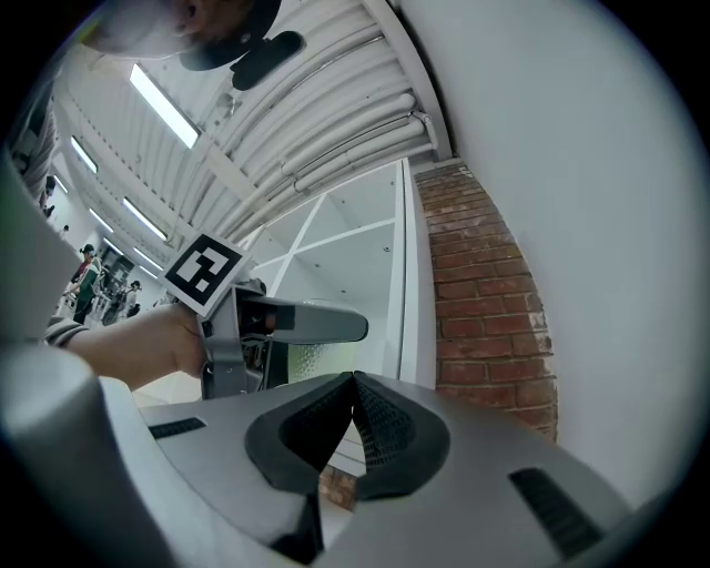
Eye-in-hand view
- Tell me the distance from the viewpoint to the surface at (397, 407).
- 0.061m
- Tell me the distance from the viewpoint to the surface at (479, 323).
- 0.382m
- Tell me the distance from the viewpoint to the surface at (233, 253).
- 0.120m
- Tell me the distance from the viewpoint to the surface at (406, 271).
- 0.204m
- Tell me the distance from the viewpoint to the surface at (214, 281).
- 0.105m
- Tell me the distance from the viewpoint to the surface at (458, 366).
- 0.354m
- How far away does the surface at (225, 165) sit from the point where this was shot?
- 1.274m
